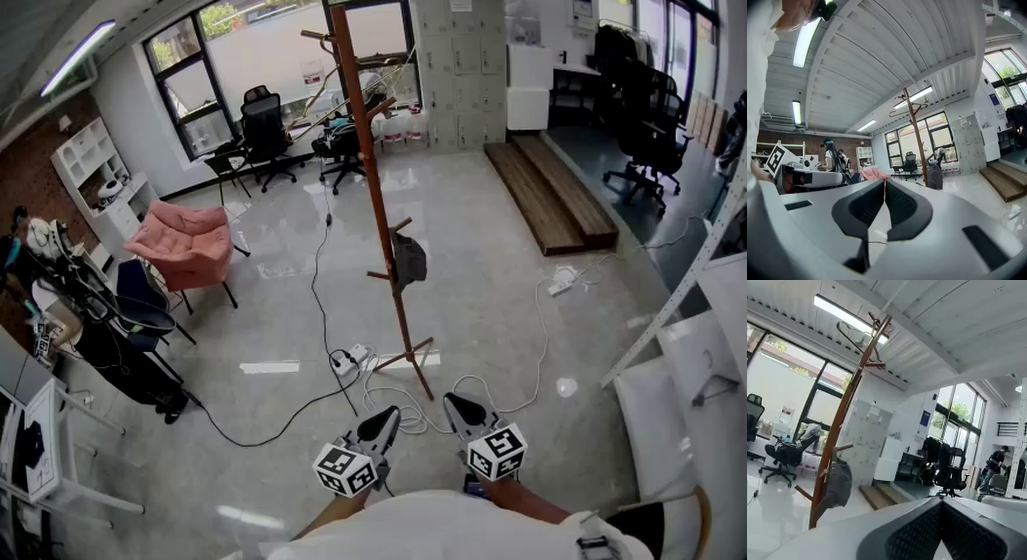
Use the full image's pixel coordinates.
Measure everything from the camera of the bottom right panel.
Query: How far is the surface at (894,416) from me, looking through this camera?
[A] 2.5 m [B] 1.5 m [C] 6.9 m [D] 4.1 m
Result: [D]
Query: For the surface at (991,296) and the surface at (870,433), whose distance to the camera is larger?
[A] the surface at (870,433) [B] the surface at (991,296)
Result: [A]
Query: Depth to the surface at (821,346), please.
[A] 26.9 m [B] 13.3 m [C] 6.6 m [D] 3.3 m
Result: [D]
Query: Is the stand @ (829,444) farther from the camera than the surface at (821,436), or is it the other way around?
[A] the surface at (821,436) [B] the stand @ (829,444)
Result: [A]
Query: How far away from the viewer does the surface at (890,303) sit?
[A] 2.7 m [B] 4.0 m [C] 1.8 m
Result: [C]
